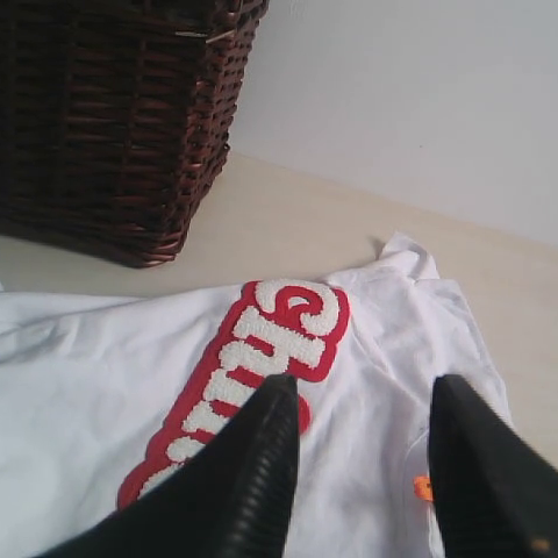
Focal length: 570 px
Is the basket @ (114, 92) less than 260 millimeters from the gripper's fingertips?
Nope
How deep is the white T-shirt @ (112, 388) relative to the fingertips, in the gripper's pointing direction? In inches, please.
8.3 inches
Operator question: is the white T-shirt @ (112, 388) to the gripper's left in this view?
Yep
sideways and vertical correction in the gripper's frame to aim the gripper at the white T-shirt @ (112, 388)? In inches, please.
Left by 6.1 inches; down by 5.2 inches
